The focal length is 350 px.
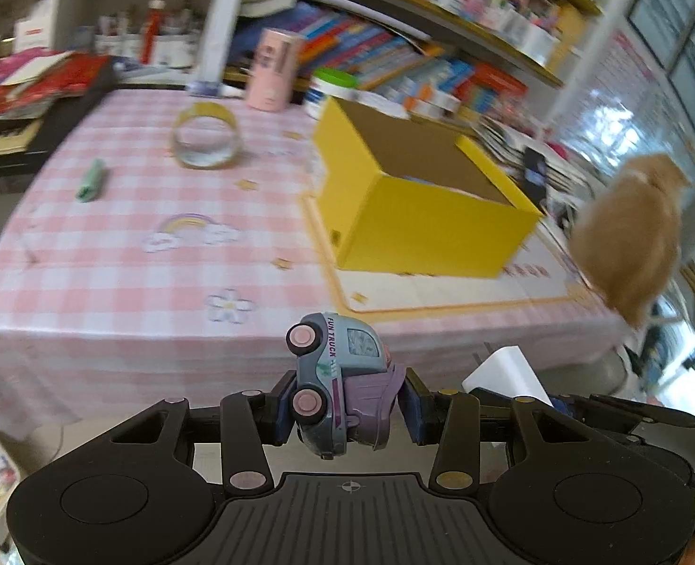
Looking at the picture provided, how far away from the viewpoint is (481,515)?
48 millimetres

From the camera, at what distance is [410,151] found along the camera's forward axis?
1.710ft

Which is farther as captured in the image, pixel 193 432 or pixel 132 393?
pixel 132 393

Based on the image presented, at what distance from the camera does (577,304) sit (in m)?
0.521

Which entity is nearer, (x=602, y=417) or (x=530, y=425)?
(x=530, y=425)

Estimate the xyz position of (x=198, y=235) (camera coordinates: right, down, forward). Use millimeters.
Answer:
(-151, -48, 335)

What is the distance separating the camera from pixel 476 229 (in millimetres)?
373

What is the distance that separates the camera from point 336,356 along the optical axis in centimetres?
12.5

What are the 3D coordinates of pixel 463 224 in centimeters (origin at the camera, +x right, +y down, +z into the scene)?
(12.4, -6.3, 36.2)

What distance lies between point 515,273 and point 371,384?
1.508 ft

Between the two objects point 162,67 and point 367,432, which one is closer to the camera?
point 367,432

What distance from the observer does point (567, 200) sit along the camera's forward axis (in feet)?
2.483

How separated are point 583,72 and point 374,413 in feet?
3.858

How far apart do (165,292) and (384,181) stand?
0.698ft

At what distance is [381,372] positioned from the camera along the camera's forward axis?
0.128m

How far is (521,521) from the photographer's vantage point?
4.4 centimetres

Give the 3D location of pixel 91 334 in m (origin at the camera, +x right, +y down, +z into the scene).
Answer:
(-0.203, 0.040, 0.224)

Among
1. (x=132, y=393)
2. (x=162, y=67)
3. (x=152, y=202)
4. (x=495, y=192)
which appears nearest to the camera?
(x=132, y=393)

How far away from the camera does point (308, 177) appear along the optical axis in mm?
482

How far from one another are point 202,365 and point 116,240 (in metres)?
0.154

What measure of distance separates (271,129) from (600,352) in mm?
885

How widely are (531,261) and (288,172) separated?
42.6 centimetres

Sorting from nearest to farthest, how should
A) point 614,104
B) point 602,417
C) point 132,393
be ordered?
point 602,417, point 132,393, point 614,104
